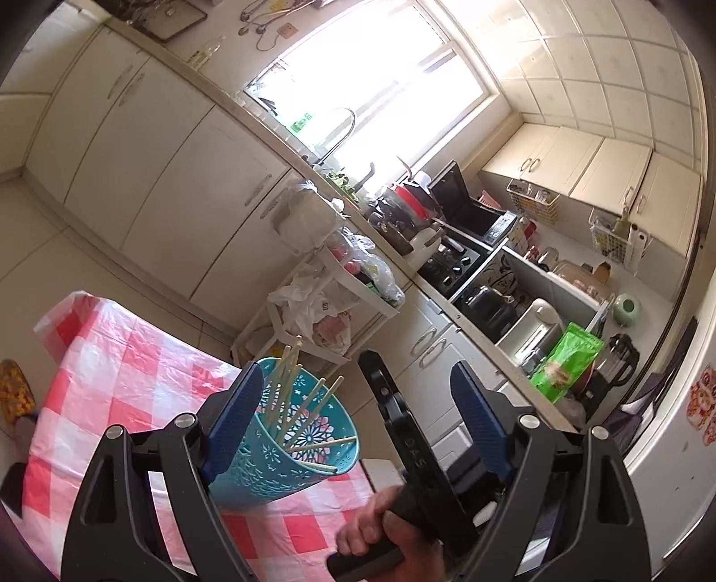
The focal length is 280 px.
**Question:** Find the distance between the spot at pixel <194, 159> and the spot at pixel <458, 315>. (Unit: mm) Roughly is fine. Just the number.
**Answer:** 1142

**Question:** Find the distance between the spot at pixel <415, 99> and the spot at pixel <379, 388>. (Unit: mm) Roughly is fine. Just the number.
**Answer:** 1910

**Question:** Find the distance between the spot at pixel <243, 147> and the spot at pixel <176, 245>. (Unit: mm) Roughly is fine. Just the number.
**Answer:** 442

**Question:** Tell which is farther away: the spot at pixel <458, 315> or the spot at pixel <476, 113>.
**Answer:** spot at pixel <476, 113>

**Question:** I'd like the distance from the camera to the spot at pixel <176, 245>. (Unit: mm) Roughly is fine. Just the number.
**Answer:** 879

**Question:** Tell me the distance from the camera to the spot at pixel <194, 159>. (Unit: mm) Roughly is fine. Just the number.
**Answer:** 760

